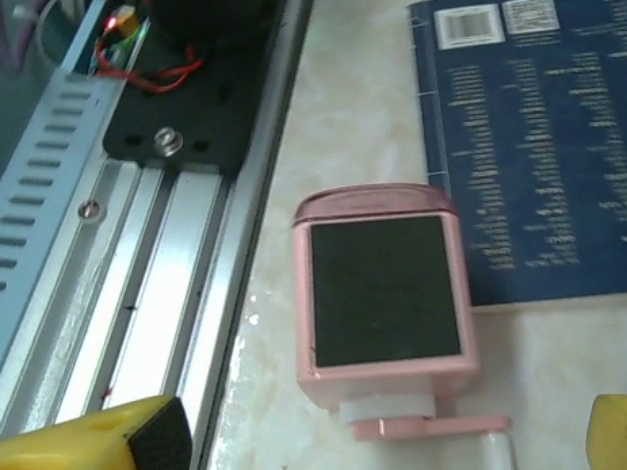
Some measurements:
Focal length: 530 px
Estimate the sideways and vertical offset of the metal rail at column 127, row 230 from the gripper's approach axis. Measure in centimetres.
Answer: Left: 12.3cm and down: 4.1cm.
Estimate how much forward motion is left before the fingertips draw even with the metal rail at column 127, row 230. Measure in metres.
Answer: 0.158m.
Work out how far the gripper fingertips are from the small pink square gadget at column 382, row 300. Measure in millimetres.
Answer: 69mm.
